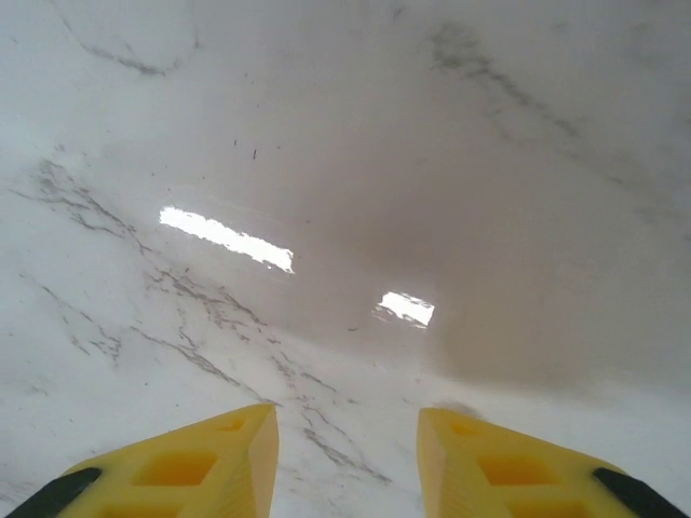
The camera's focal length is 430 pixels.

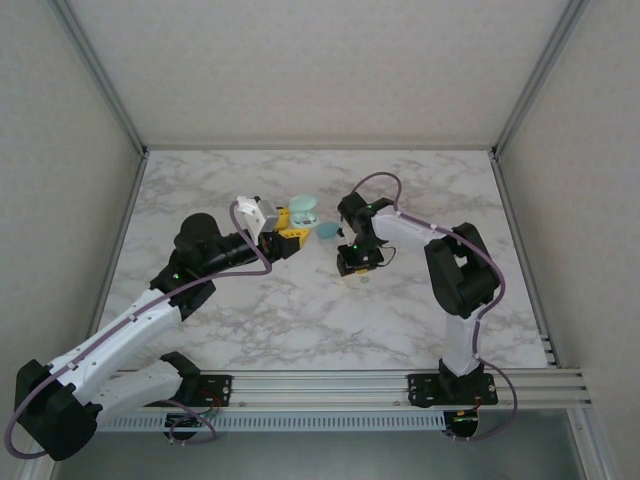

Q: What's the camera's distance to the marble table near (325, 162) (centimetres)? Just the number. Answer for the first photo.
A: 8.7
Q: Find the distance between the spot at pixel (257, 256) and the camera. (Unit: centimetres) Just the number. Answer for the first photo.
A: 10.0
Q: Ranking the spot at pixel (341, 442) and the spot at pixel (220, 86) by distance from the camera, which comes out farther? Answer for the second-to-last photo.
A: spot at pixel (341, 442)
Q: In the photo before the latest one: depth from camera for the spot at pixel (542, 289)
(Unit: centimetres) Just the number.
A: 8.9
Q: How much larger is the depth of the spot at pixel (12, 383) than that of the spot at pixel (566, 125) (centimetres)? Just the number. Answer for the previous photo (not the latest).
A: 6.8
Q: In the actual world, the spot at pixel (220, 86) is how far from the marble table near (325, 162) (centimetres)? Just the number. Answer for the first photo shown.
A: 2.6
